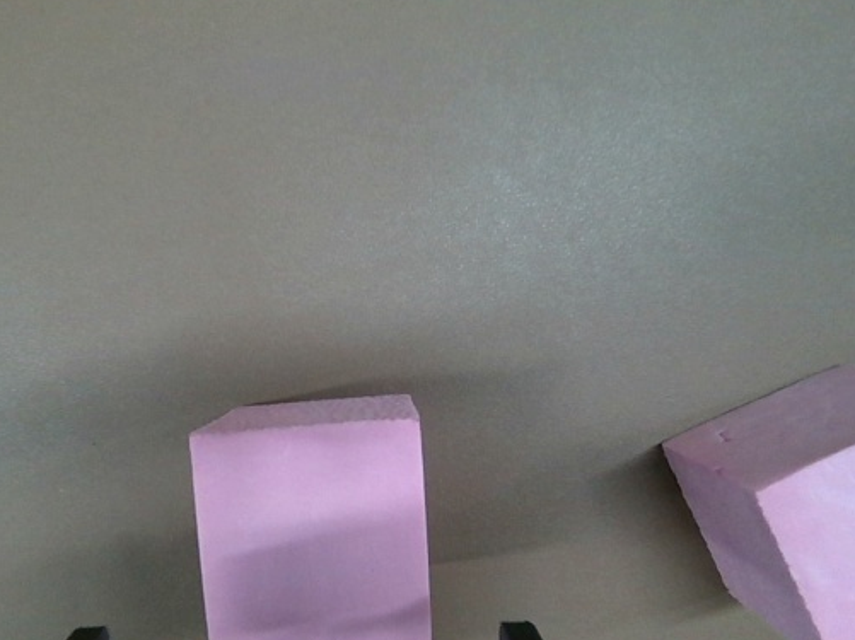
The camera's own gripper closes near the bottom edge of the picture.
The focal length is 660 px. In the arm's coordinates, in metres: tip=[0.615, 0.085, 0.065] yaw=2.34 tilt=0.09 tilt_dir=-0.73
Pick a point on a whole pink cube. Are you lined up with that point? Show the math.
Whole pink cube: pixel (314, 528)
Going straight down, the gripper lands at: (311, 618)
Gap right in the picture ≈ 0.001 m
Gap up in the picture ≈ 0.024 m
Picture right, in the arm's axes = (cos(yaw), sin(yaw)) = (cos(2.34), sin(2.34)) = (-0.696, 0.718)
Picture up, in the arm's axes = (-sin(yaw), cos(yaw)) = (-0.718, -0.696)
Move = gap right × picture right + gap up × picture up = 0.001 × (-0.696, 0.718) + 0.024 × (-0.718, -0.696) = (-0.018, -0.016) m
Goal = tip + move = (0.615, 0.085) + (-0.018, -0.016) = (0.597, 0.069) m
Length of the move = √((-0.018)² + (-0.016)²) = 0.024 m
Lined up (within 0.02 m)? 0.024 ≥ 0.02, so no
